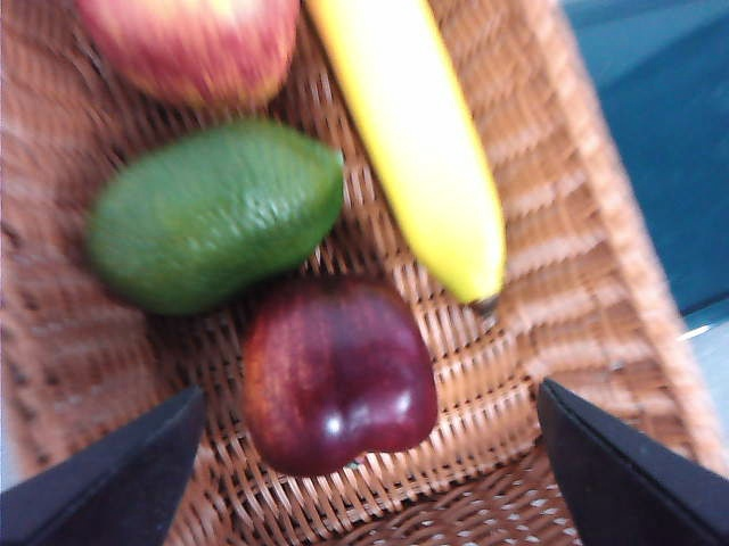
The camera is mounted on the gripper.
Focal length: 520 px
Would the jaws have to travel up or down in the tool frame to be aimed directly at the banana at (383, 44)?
up
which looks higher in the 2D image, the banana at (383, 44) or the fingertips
the banana at (383, 44)
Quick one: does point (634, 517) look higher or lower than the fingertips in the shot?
lower
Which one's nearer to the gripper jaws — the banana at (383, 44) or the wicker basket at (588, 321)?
wicker basket
